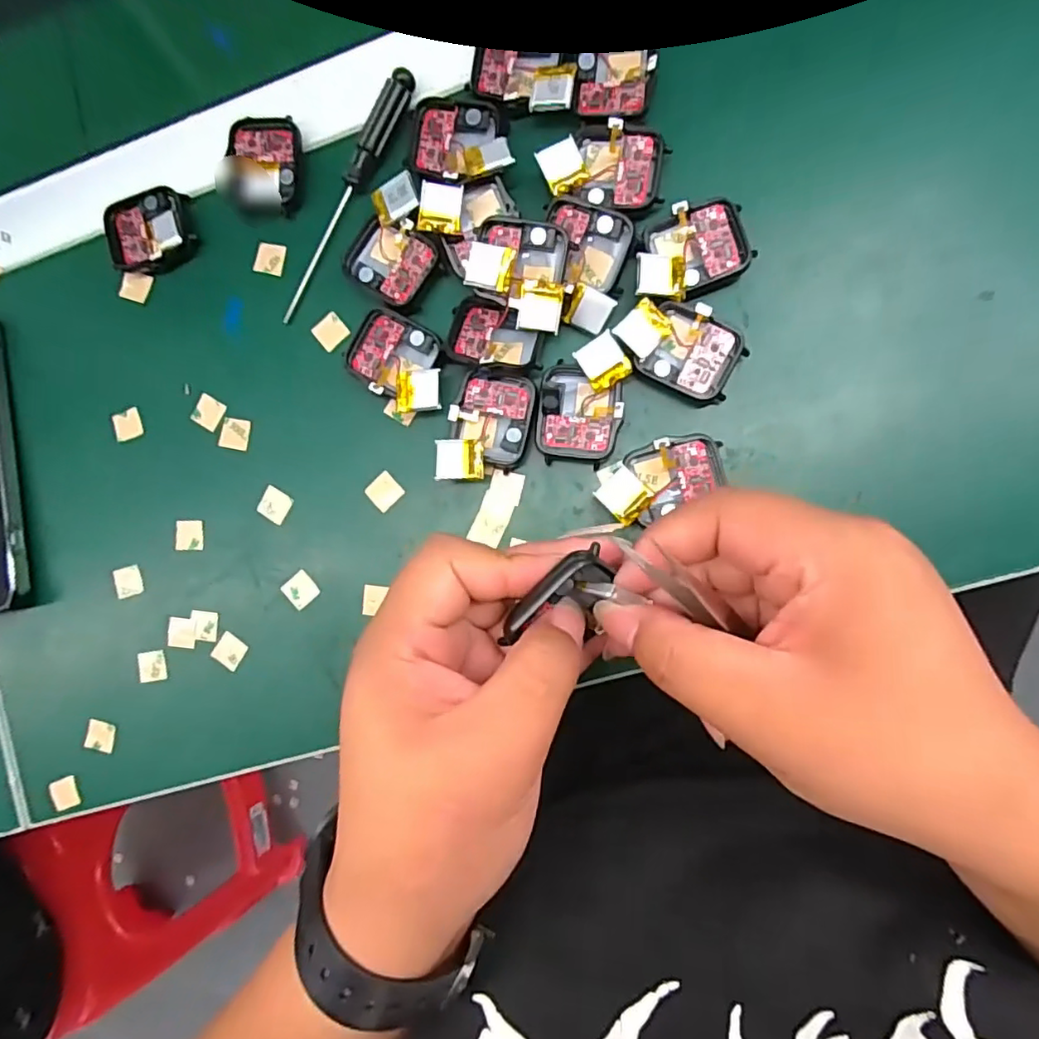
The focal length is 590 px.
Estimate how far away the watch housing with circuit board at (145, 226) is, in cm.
30.9
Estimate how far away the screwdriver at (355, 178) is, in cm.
29.3
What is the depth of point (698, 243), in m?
0.261
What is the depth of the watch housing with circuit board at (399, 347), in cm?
29.0
